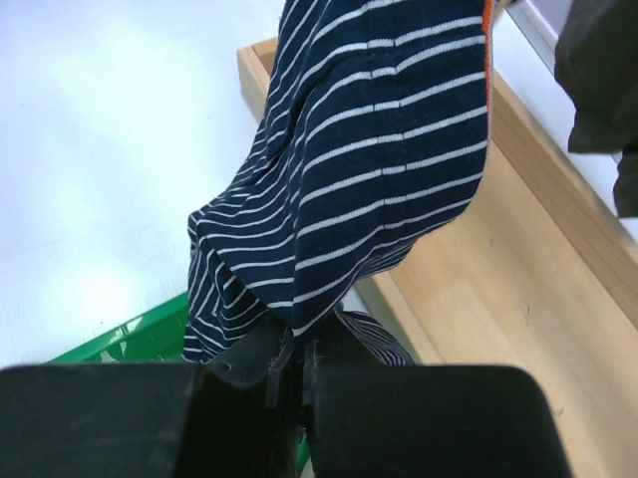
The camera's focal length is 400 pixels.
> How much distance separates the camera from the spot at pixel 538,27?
52.0 centimeters
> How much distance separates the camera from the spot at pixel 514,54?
49.4 centimeters
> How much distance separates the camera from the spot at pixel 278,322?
10.3 centimeters
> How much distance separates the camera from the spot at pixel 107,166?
38.0 centimeters
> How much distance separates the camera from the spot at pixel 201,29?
45.2 centimeters
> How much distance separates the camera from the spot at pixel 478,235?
39.2 centimeters
